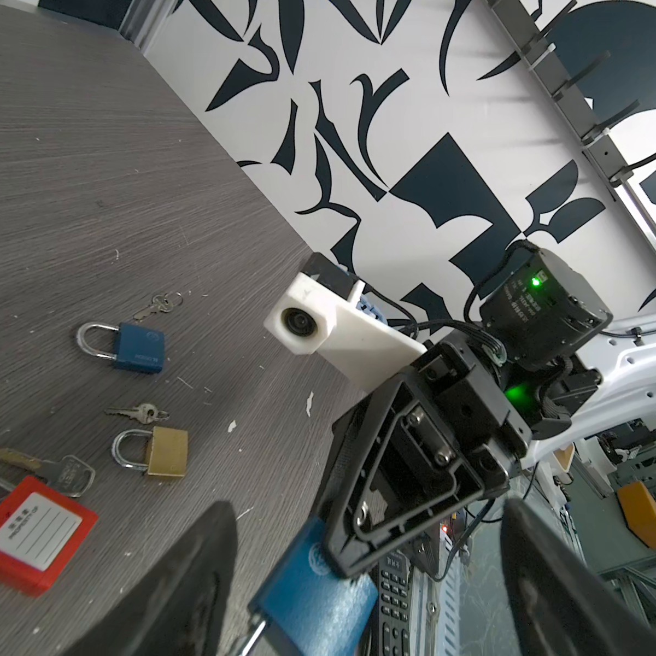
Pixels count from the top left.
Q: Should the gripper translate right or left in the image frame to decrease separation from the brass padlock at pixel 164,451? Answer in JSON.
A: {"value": "left"}
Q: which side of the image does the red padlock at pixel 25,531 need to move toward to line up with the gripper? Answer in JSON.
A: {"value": "right"}
